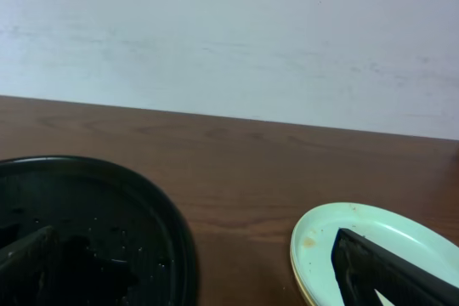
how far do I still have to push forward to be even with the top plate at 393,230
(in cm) Around 18.4 cm
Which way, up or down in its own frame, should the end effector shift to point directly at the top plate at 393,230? Down
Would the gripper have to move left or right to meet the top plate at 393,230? Right
